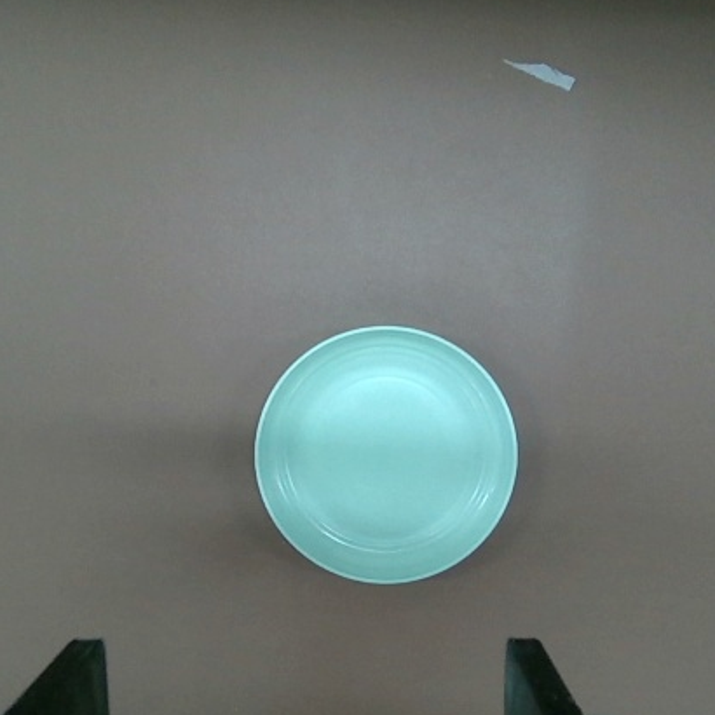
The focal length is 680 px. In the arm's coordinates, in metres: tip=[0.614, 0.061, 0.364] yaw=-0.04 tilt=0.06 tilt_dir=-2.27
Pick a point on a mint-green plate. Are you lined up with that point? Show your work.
Mint-green plate: pixel (386, 435)
Spot straight below the gripper: (353, 416)
Error right in the picture: about 0.025 m
Error up in the picture: about -0.016 m
Picture right, in the arm's axes = (cos(yaw), sin(yaw)) = (cos(-0.04), sin(-0.04)) = (0.999, -0.040)
Picture up, in the arm's axes = (-sin(yaw), cos(yaw)) = (0.040, 0.999)
Move = error right * picture right + error up * picture up = 0.025 * (0.999, -0.040) + (-0.016) * (0.040, 0.999) = (0.024, -0.017) m
New position = tip + move = (0.614, 0.061) + (0.024, -0.017) = (0.638, 0.044) m
Length of the move = sqrt(0.024^2 + (-0.017)^2) = 0.029 m
Lined up (within 0.02 m)? 0.029 >= 0.02, so no
